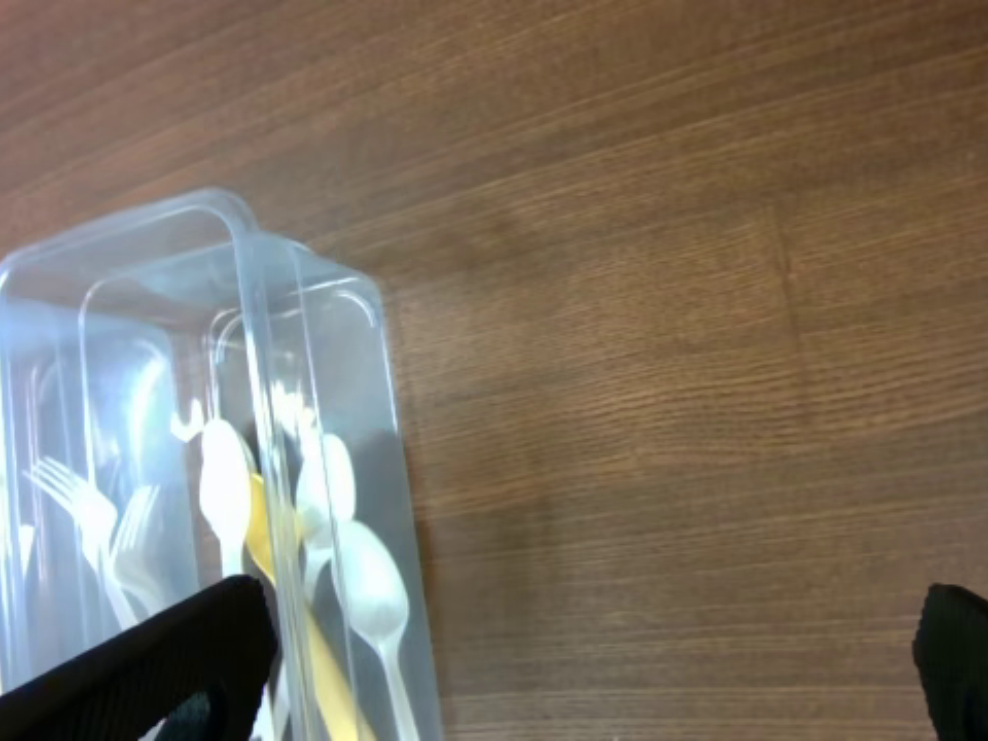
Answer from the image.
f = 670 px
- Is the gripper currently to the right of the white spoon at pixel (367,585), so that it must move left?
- Yes
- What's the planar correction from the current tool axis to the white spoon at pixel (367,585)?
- Left 10.5 cm and down 14.7 cm
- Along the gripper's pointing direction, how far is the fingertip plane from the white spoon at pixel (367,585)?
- Around 16.4 cm
